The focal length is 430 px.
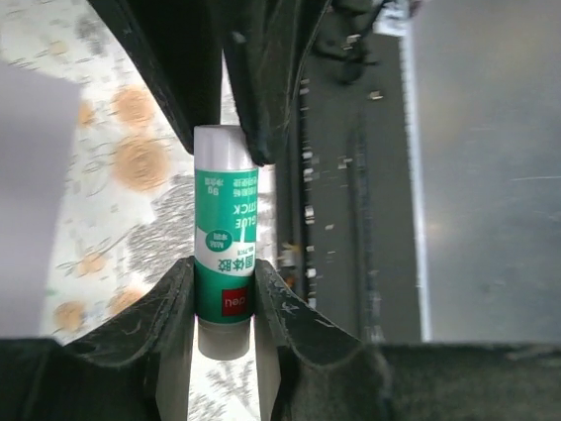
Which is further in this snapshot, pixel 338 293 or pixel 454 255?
pixel 454 255

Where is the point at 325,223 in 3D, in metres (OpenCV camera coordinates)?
(0.037, 0.011, 0.373)

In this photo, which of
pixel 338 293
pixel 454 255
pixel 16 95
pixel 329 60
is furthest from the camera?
pixel 454 255

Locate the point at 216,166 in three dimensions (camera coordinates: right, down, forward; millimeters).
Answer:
(-19, -12, 120)

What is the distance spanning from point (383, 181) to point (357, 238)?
0.062m

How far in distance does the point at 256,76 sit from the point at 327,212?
280 millimetres

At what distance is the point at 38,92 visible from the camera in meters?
0.269

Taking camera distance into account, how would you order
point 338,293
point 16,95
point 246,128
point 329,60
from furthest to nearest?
point 329,60 → point 338,293 → point 16,95 → point 246,128

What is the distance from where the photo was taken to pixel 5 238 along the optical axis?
0.817 feet

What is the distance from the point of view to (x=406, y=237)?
41.3 centimetres

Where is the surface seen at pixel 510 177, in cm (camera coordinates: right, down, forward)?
(25.3, -3.6, 50.4)

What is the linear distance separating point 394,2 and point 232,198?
0.407m

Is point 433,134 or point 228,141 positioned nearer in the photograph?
point 228,141

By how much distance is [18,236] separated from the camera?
0.253 meters

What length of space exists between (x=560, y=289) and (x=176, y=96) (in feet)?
1.809

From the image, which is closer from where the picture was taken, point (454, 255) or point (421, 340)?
point (421, 340)

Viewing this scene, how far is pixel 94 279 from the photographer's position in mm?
274

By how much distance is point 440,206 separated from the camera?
17.41 inches

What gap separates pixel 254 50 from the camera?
9.5cm

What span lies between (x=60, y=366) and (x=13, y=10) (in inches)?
12.53

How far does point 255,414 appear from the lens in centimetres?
32.0

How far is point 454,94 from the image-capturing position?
0.475 metres

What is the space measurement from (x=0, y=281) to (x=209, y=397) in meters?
0.164
